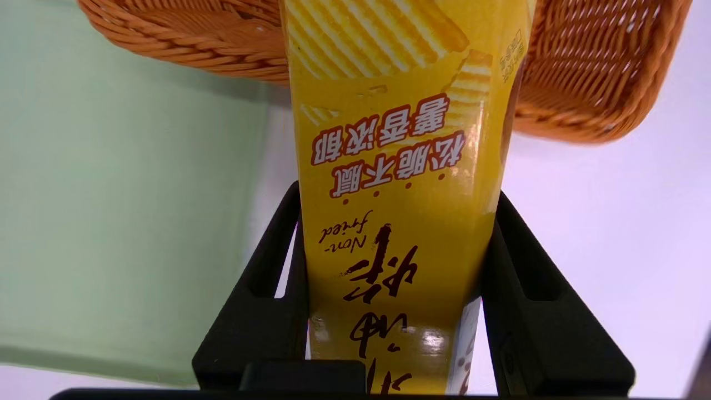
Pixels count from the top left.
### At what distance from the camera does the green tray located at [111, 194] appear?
267 millimetres.

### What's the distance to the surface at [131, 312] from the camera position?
281 millimetres.

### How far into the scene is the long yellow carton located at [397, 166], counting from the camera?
83 millimetres.

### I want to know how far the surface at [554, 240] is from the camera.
295 millimetres.

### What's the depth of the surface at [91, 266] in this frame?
274 millimetres.

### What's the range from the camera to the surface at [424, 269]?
93 millimetres.

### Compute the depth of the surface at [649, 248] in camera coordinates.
301 millimetres.

